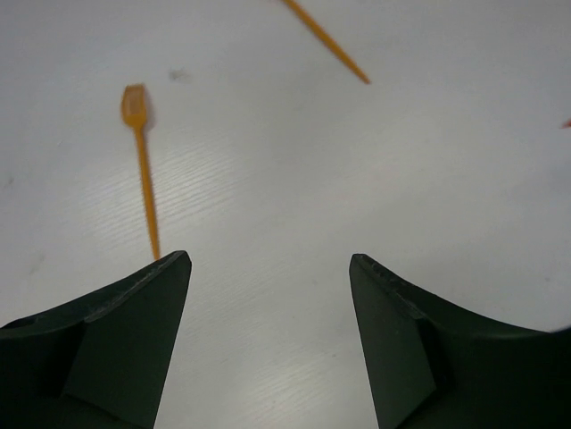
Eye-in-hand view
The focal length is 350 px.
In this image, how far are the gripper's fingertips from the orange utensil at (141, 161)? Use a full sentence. The gap between the jaw tips and the orange utensil at (141, 161) is about 23.6 cm.
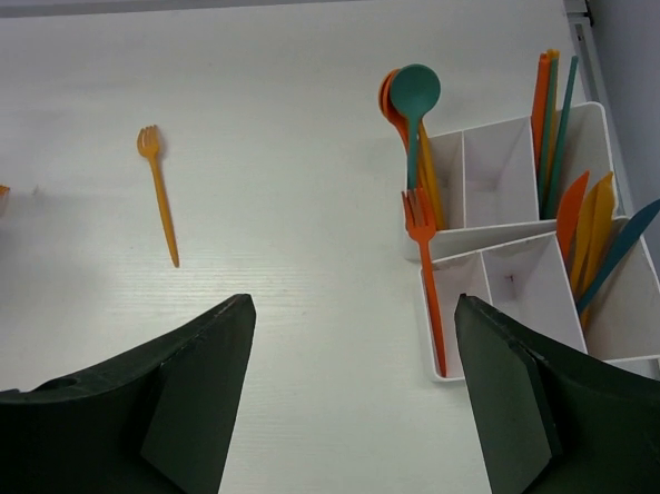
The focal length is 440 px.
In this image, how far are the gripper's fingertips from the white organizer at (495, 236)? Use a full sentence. The gap between the jaw tips and the white organizer at (495, 236) is about 22.6 cm.
